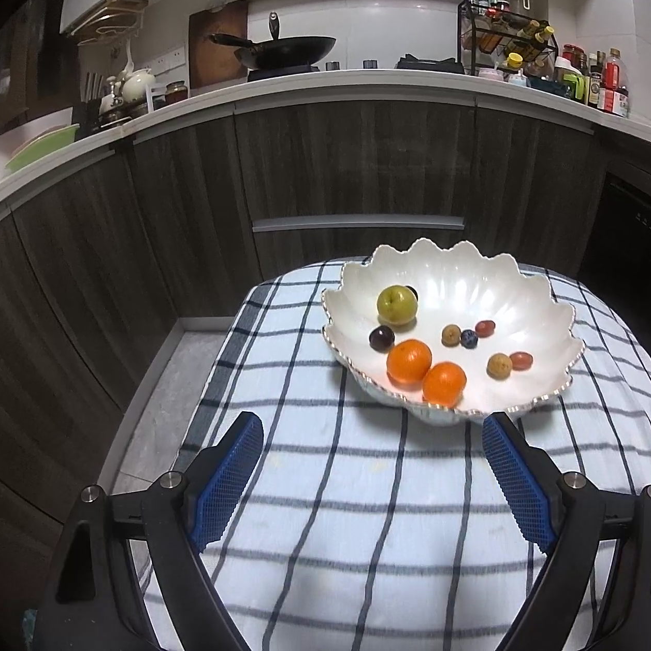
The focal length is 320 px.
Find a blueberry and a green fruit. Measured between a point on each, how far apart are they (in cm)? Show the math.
Blueberry: at (469, 338), depth ≈ 35.1 cm
Green fruit: at (397, 306), depth ≈ 35.9 cm
Offset in the image plane ≈ 9.0 cm
Depth offset = 35.9 − 35.1 = 0.8 cm
Total distance = √(offset in the image plane² + depth offset²) = √(9.0² + 0.8²) = 9.0 cm
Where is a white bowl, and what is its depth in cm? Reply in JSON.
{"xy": [463, 287], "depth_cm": 42.3}
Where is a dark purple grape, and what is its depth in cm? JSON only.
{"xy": [382, 336], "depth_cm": 34.4}
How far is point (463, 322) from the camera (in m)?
0.40
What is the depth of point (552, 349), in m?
0.32
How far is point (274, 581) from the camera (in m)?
0.18
